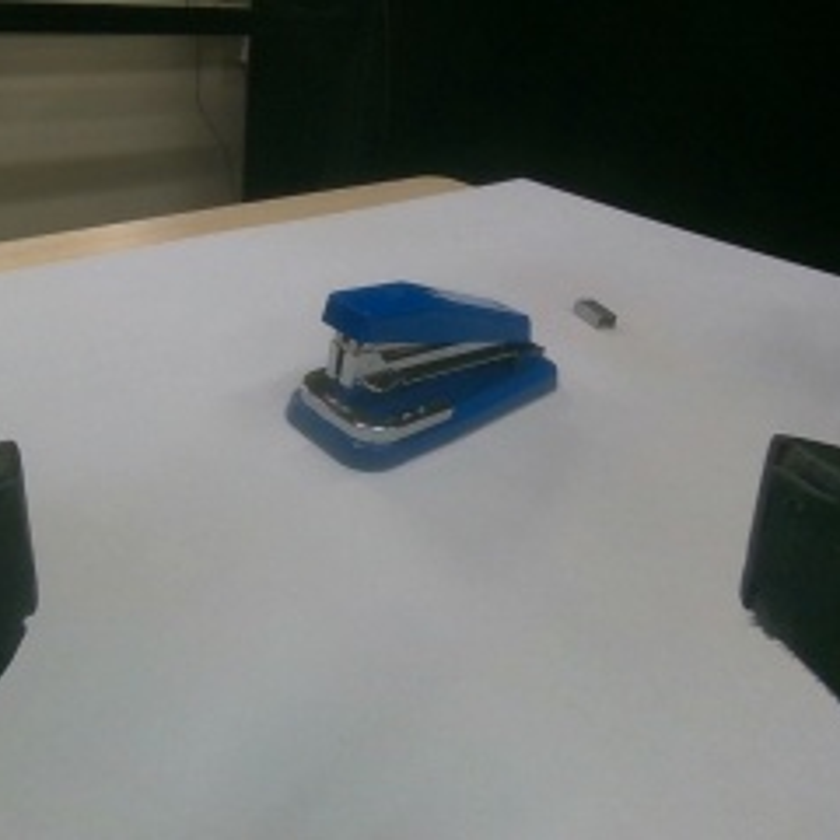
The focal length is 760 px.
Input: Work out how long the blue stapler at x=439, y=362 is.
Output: around 4.4 inches
